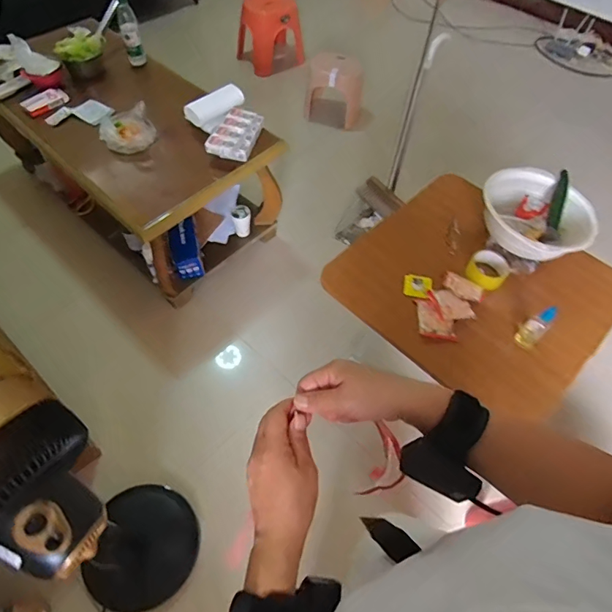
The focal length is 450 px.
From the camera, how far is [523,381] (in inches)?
38.07

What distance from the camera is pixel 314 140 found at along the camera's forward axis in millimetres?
2209

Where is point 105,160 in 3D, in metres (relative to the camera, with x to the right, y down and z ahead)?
(-0.616, -0.448, 1.359)

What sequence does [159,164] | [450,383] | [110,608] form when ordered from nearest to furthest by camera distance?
1. [450,383]
2. [110,608]
3. [159,164]

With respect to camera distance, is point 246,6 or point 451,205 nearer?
point 451,205

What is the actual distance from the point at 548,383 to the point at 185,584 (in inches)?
39.97

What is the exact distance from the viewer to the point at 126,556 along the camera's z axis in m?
1.12

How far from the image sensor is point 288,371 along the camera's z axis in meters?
1.75

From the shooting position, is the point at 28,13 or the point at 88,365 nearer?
the point at 88,365

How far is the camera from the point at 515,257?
108.8 centimetres

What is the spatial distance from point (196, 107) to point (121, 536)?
3.993 feet

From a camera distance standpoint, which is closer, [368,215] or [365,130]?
[368,215]

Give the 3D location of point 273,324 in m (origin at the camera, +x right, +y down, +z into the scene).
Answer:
(-0.127, 0.071, 1.754)

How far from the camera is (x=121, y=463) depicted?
1317 mm

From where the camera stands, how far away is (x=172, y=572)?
114.6 centimetres

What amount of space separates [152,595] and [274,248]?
3.728 ft

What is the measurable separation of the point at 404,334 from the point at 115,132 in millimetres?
1049

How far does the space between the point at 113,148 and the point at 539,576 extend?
145.7cm

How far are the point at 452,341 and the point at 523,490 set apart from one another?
0.59m

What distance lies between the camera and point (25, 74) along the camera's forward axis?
1.43 m

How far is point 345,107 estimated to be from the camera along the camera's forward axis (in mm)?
2047

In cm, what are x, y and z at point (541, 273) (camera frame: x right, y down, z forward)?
(58.4, -8.2, 110.8)

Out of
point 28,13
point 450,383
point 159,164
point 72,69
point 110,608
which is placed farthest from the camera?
point 28,13
